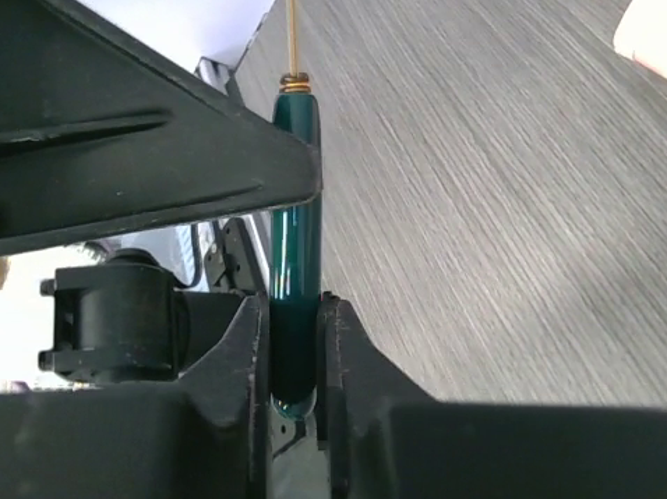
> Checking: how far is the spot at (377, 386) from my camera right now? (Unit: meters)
0.085 meters
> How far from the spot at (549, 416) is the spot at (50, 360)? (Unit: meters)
0.347 meters
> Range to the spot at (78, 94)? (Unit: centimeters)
11.6 centimeters
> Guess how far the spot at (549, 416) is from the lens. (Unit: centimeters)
3.3 centimeters
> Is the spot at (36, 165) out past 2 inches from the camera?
yes
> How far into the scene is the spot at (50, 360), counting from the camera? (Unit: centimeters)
32.3 centimeters
